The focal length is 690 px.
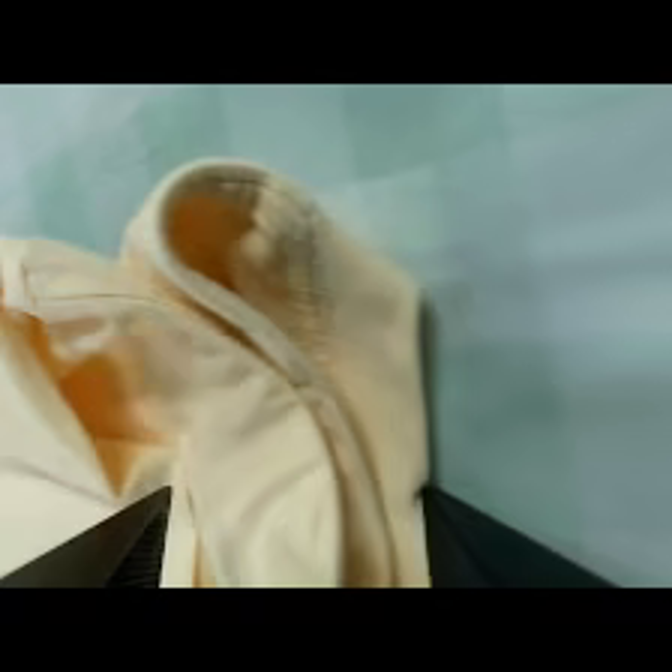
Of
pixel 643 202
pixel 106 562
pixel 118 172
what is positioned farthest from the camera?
pixel 118 172

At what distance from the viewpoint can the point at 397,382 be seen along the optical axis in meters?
0.159

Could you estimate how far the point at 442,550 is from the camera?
6.36 inches

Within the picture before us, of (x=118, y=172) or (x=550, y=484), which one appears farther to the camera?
(x=118, y=172)

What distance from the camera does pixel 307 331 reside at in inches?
6.38

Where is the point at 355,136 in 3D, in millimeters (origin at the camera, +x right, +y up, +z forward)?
(15, 54, 157)

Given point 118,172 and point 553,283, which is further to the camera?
point 118,172

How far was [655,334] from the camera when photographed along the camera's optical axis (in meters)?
0.120

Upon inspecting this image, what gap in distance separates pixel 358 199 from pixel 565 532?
0.279 feet

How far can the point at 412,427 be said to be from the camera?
0.522 feet

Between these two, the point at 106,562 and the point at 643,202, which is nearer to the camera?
the point at 643,202

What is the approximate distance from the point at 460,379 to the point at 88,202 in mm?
150

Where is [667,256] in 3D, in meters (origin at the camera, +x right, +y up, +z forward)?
(0.064, 0.020, 0.117)

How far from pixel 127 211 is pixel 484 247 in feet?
0.415

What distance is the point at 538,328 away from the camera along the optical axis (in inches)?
5.31

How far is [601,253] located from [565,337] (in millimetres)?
17

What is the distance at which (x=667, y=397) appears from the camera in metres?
0.121

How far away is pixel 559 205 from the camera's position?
128 mm

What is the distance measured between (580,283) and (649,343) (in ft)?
0.053

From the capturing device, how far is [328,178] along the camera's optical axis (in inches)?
6.45

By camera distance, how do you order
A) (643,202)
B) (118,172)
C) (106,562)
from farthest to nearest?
1. (118,172)
2. (106,562)
3. (643,202)

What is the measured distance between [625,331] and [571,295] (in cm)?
1.2

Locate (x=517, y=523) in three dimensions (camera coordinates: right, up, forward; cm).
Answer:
(4.9, -3.2, 14.9)
